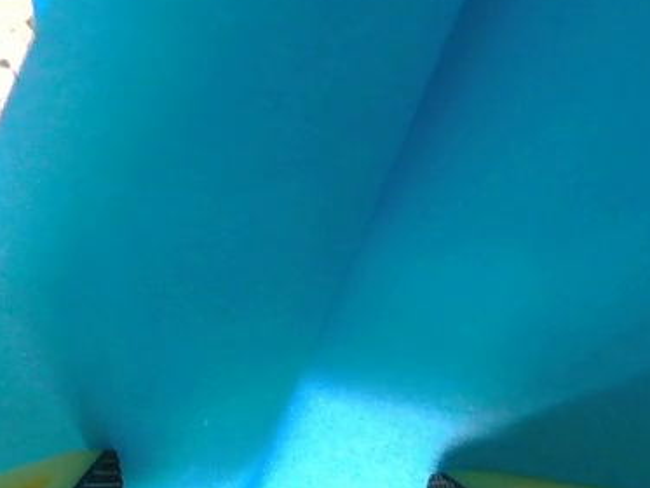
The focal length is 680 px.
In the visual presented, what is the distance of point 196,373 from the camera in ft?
0.286

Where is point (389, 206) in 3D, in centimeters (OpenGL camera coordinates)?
(0.7, 0.4, -7.6)

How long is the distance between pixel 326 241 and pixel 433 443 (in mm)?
28

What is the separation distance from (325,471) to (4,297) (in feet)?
0.163

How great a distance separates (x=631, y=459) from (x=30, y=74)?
0.271 feet

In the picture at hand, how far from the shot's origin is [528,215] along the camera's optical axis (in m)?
0.070

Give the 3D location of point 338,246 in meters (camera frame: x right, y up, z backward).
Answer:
(0.002, 0.000, -0.080)

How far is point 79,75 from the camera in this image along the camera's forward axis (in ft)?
0.267

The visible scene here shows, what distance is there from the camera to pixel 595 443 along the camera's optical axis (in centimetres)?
7.6

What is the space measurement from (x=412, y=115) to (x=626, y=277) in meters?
0.026

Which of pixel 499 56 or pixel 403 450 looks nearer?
pixel 499 56

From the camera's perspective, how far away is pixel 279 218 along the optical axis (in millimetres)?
80

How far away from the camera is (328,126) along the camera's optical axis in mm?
75

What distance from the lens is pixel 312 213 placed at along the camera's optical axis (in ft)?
0.259

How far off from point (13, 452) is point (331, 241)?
58 millimetres

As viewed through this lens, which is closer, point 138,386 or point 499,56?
point 499,56

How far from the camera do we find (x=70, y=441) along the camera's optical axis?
3.67 inches

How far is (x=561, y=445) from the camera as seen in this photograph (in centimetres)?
7.8

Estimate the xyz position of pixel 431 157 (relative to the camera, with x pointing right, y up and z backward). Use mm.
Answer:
(11, 9, -72)

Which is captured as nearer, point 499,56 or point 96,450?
point 499,56

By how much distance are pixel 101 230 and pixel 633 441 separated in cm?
6.5
